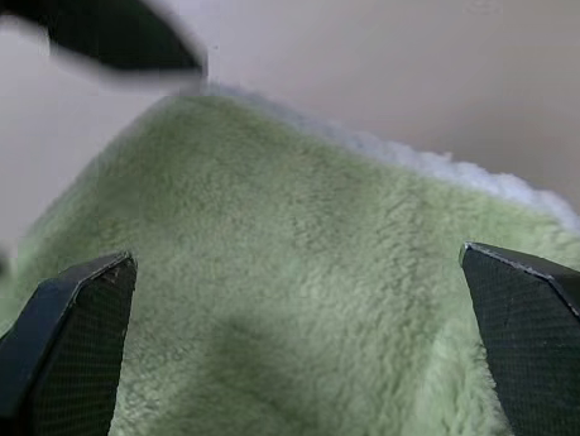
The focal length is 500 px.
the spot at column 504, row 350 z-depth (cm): 8.8
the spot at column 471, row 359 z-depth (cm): 10.0
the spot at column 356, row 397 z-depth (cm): 10.1
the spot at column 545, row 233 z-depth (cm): 11.6
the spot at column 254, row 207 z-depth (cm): 13.7
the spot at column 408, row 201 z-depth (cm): 13.4
